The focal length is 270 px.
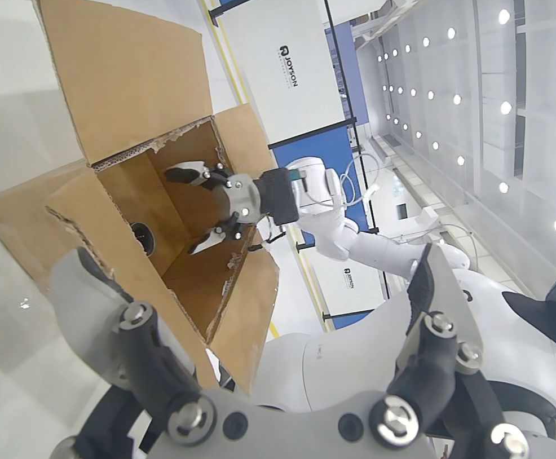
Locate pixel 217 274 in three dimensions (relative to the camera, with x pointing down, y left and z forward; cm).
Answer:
(7.5, 10.0, 45.2)

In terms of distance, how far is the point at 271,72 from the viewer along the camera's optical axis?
2.87m

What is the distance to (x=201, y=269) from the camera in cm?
48.2

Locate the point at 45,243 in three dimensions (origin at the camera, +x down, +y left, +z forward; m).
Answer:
(0.014, 0.229, 0.267)

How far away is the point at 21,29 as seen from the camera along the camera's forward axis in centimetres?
33.8

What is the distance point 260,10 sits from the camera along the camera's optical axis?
2627 millimetres

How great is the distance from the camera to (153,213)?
512mm

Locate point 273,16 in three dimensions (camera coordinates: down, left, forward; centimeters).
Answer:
(-210.0, 5.0, 262.7)

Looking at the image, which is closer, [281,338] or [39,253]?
[39,253]

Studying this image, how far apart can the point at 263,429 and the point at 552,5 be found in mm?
5781

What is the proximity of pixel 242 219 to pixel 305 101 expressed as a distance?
9.531 feet

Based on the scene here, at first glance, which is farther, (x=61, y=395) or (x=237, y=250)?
(x=237, y=250)

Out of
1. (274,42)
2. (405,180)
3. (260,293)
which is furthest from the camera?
(405,180)

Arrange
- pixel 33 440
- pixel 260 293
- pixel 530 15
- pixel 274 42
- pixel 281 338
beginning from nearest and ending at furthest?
pixel 33 440 → pixel 260 293 → pixel 281 338 → pixel 274 42 → pixel 530 15

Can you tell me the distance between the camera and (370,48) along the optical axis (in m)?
6.55

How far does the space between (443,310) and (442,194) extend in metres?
7.47

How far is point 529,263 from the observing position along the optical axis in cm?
436.5

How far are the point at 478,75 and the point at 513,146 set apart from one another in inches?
58.99

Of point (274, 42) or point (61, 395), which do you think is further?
point (274, 42)

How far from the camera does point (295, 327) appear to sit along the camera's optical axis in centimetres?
299.1

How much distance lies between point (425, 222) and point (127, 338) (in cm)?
703.0

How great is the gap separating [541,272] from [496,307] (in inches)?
220.75

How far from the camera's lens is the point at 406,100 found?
22.262 ft
